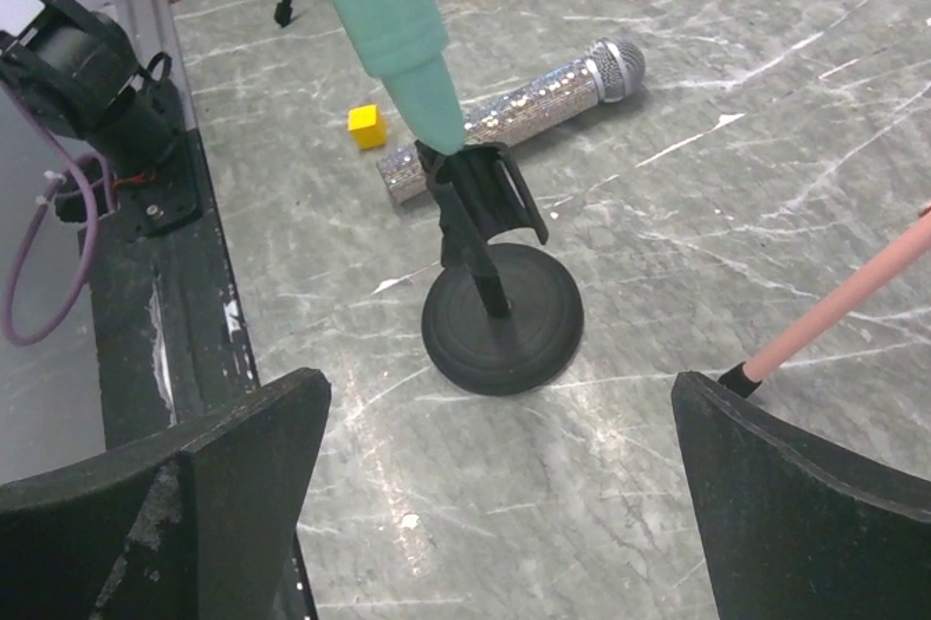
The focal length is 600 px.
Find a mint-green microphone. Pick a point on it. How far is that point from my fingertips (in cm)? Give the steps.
Where the fingertips would meet: at (495, 385), depth ≈ 14.9 cm
Mint-green microphone: at (387, 7), depth ≈ 19.0 cm
Ahead = object depth - fingertip depth = 19.0 - 14.9 = 4.1 cm
Right of the fingertips ≈ -3.6 cm
Down from the fingertips ≈ -11.4 cm
Distance = √(ahead² + right² + down²) = √(4.1² + (-3.6)² + (-11.4)²) = 12.6 cm
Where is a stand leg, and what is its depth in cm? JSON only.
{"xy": [770, 354], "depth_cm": 34.4}
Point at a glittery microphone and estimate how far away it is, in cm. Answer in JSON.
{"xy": [591, 82], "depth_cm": 47.8}
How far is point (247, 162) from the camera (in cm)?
55.6
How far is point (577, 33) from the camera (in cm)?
55.9
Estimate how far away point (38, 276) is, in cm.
52.9
